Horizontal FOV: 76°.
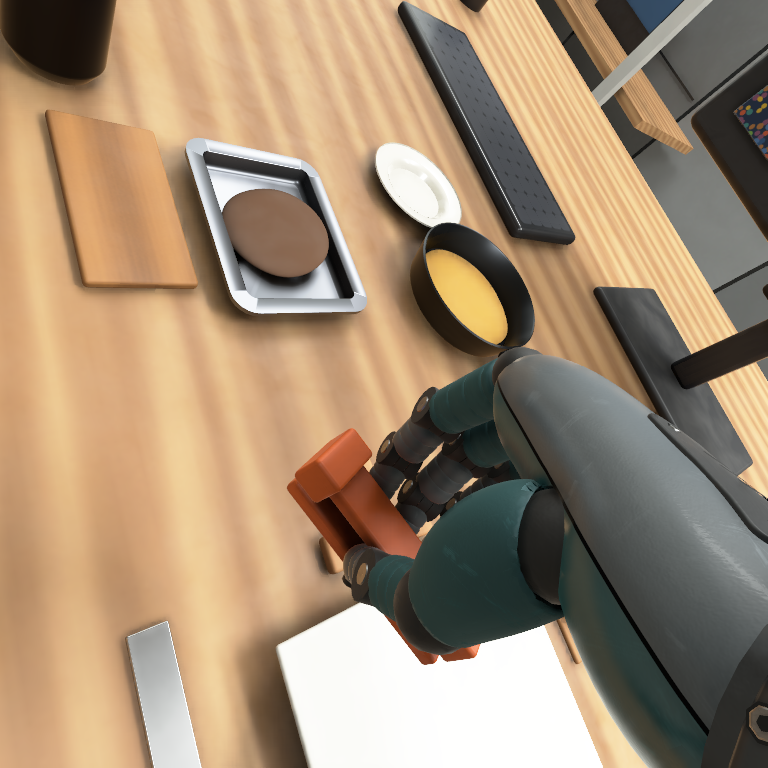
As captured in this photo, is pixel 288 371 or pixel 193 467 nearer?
pixel 193 467

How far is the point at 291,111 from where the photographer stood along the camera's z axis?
0.497 m

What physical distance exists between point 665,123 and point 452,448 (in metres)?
2.771

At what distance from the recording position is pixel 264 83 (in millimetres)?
491

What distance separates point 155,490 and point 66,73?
0.301 m

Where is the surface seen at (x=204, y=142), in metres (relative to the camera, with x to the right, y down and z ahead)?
(-0.141, -0.190, 0.385)

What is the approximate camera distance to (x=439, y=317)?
17.94 inches

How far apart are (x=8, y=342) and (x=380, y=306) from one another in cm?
27.4

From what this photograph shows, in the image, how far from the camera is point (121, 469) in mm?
270

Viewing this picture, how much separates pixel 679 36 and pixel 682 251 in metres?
2.201

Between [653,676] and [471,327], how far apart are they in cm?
43.4

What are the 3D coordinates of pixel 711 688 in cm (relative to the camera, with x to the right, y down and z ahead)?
(4.0, 3.8, 6.0)

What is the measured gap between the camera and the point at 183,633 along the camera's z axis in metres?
0.254

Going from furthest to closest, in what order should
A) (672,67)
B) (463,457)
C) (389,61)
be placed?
(672,67) → (389,61) → (463,457)

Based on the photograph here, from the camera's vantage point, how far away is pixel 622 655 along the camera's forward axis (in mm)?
70

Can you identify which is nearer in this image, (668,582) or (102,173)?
(668,582)

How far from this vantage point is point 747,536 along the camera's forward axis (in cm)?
7.3

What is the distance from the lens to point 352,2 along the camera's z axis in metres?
0.683

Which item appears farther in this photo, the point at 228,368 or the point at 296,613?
the point at 228,368

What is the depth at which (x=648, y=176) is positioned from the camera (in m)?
2.662

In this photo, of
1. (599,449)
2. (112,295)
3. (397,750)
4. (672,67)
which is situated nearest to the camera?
(599,449)

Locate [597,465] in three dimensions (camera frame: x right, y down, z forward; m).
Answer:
(0.039, 0.015, 0.090)

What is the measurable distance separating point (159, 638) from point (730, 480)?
25.8 cm
